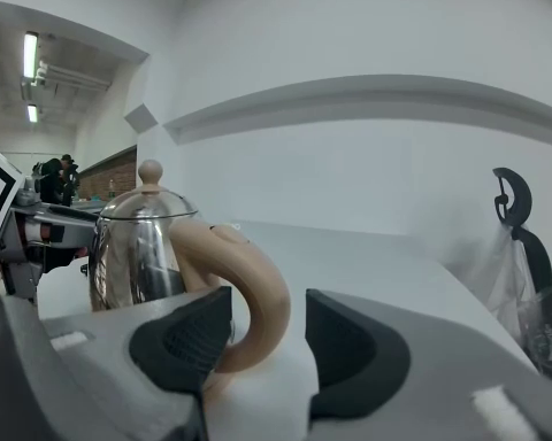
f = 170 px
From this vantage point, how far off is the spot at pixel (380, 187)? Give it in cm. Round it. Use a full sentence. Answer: The spot at pixel (380, 187) lies at roughly 77 cm from the camera.
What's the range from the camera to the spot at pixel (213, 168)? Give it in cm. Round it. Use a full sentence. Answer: The spot at pixel (213, 168) has a depth from the camera of 114 cm.
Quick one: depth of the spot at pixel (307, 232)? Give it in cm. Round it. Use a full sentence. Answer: The spot at pixel (307, 232) appears at a camera distance of 84 cm.
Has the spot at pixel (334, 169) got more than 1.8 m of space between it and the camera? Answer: No
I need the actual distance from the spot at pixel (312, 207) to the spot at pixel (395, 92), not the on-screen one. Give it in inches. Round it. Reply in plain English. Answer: Straight-line distance, the spot at pixel (312, 207) to the spot at pixel (395, 92): 29 in.
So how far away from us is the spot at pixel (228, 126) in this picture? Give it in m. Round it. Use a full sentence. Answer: From the lens, the spot at pixel (228, 126) is about 1.03 m away.
